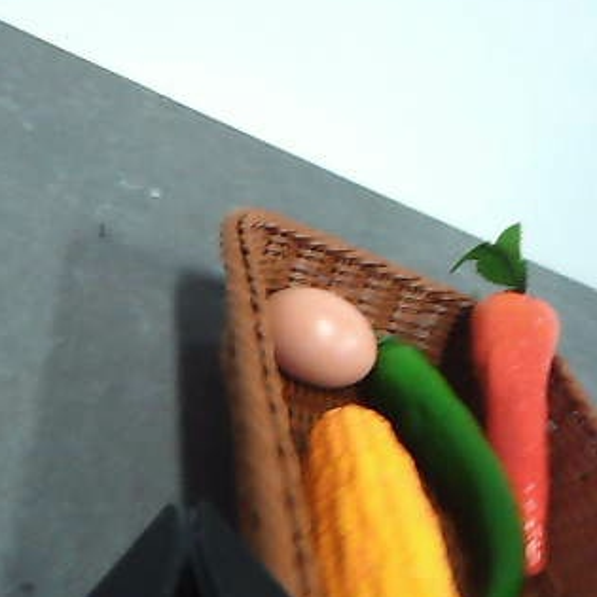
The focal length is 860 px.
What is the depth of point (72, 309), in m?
0.405
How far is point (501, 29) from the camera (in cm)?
70.5
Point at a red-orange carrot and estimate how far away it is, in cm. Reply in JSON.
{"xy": [514, 404], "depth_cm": 40.4}
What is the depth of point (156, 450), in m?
0.349
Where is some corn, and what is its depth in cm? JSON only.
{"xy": [391, 567], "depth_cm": 26.4}
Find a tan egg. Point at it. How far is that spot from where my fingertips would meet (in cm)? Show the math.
Where the fingertips would meet: pixel (195, 528), depth ≈ 12.3 cm
Tan egg: pixel (321, 336), depth ≈ 40.0 cm
Ahead = object depth - fingertip depth = 40.0 - 12.3 = 27.7 cm
Right of the fingertips ≈ 6.1 cm
Down from the fingertips ≈ -2.3 cm
Total distance = √(ahead² + right² + down²) = √(27.7² + 6.1² + (-2.3)²) = 28.5 cm
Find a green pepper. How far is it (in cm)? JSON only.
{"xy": [457, 463], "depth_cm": 38.0}
